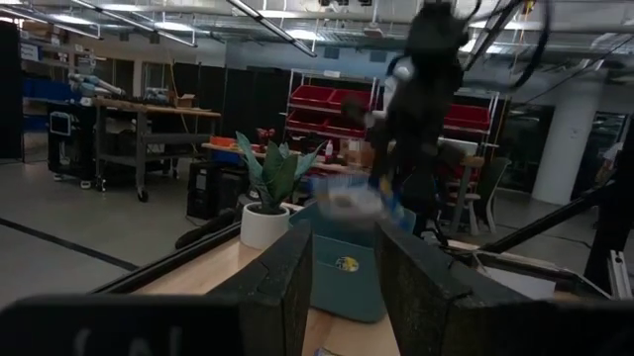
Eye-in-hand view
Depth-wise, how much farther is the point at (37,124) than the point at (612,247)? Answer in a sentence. Seen from the camera, the point at (37,124) lies further off than the point at (612,247) by about 3.58 meters.
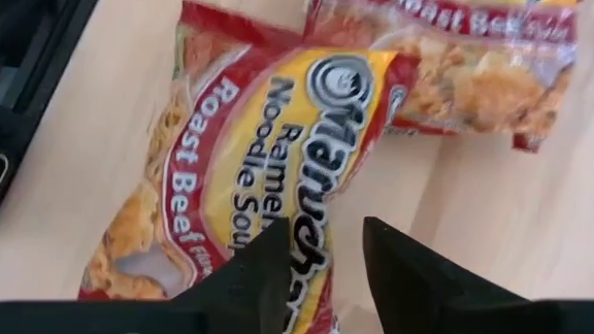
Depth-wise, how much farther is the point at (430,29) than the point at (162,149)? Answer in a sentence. Seen from the camera, the point at (430,29) lies further off than the point at (162,149) by about 0.02 meters.
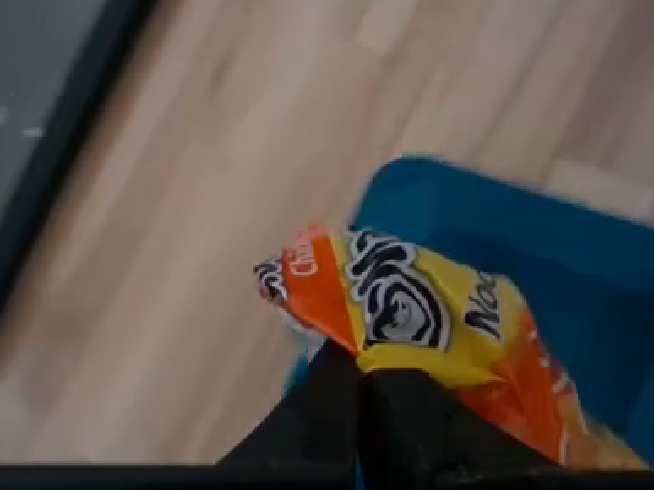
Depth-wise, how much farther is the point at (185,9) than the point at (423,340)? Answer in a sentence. Seen from the camera, the point at (185,9) lies further off than the point at (423,340) by about 0.21 meters.
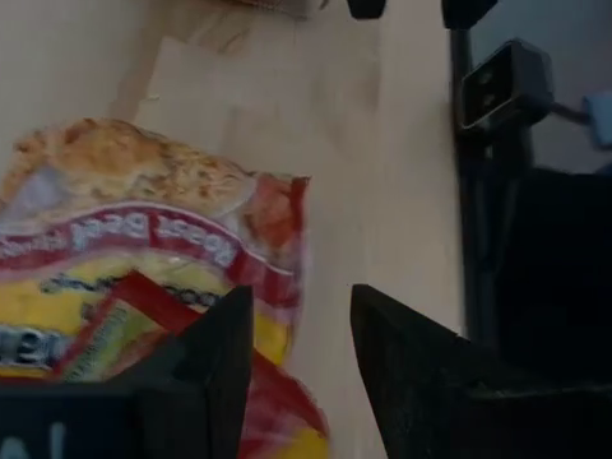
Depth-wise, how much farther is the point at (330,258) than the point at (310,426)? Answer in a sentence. Seen from the camera, the point at (330,258) lies further off than the point at (310,426) by about 0.08 meters.
